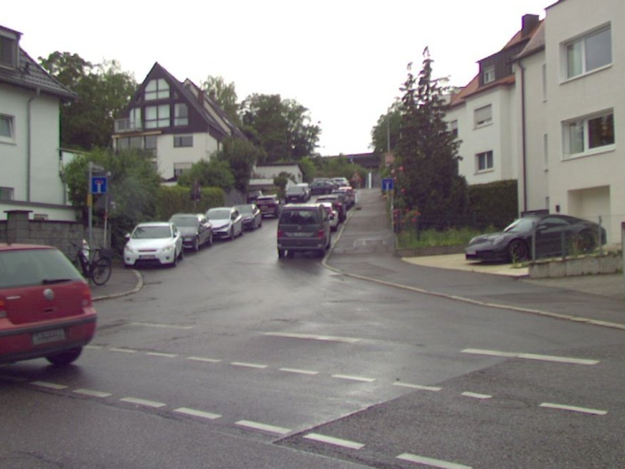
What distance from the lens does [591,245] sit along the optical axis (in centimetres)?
2238

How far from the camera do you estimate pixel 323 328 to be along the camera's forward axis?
36.0 feet

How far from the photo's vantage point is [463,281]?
1823 centimetres

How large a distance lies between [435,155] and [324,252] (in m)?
7.72

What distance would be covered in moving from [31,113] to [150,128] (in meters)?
40.7

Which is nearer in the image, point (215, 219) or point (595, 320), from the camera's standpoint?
point (595, 320)

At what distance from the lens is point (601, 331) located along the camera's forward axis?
10.0 m

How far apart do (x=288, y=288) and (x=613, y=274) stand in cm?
816

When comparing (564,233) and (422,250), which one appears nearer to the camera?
(564,233)

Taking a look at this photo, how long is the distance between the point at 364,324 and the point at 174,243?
49.0 feet

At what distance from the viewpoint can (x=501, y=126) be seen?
4459cm

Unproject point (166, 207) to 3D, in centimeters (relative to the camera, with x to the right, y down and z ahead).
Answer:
(-703, -125, 3379)

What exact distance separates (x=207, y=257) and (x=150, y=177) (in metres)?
4.31

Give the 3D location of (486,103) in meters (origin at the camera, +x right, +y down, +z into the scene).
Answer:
(10.87, -7.99, 45.84)

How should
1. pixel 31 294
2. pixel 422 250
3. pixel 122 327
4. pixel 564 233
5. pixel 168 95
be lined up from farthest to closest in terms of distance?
pixel 168 95 → pixel 422 250 → pixel 564 233 → pixel 122 327 → pixel 31 294

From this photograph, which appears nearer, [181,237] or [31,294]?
[31,294]

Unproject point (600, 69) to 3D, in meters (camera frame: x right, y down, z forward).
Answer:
(10.59, -5.93, 27.22)

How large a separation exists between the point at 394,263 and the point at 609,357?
17152 mm

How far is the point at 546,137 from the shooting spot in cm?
3241

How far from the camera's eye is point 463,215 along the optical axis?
3237 cm

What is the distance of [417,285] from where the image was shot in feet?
59.4

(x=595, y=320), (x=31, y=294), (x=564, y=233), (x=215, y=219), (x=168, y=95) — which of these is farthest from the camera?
(x=168, y=95)

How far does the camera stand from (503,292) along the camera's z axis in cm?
1583
